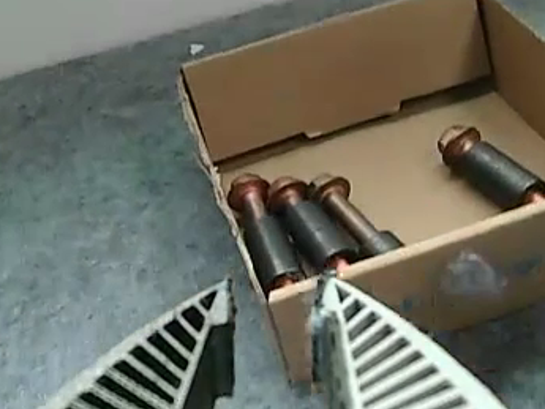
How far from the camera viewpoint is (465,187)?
1.035 feet

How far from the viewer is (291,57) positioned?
33.8 centimetres

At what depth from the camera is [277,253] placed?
0.930 ft

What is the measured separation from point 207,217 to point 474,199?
0.396ft

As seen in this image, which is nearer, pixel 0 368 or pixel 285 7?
pixel 0 368

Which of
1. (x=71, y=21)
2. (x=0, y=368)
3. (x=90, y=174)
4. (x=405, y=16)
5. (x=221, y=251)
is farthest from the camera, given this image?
(x=71, y=21)

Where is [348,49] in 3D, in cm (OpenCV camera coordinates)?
(3.7, -7.5, 34.2)

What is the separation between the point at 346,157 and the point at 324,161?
0.036ft

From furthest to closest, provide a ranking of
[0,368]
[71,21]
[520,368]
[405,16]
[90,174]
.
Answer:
[71,21] > [90,174] > [405,16] > [0,368] > [520,368]

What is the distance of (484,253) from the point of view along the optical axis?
0.237 meters

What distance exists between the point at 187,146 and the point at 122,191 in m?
0.043

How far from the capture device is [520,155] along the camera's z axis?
325 mm

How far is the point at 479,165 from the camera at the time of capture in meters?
0.306

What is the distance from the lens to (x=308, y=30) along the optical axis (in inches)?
13.19

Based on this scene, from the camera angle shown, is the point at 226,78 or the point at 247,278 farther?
the point at 226,78

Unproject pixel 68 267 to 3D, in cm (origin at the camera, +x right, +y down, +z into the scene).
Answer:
(-9.2, 2.9, 32.4)

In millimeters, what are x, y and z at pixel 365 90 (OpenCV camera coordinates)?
(46, -56, 351)

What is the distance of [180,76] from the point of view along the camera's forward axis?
32.9 cm

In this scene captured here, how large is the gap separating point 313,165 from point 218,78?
0.201 ft

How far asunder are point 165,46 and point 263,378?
0.264 m

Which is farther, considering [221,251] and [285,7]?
[285,7]

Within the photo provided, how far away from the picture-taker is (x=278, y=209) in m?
0.307

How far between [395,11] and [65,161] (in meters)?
0.189
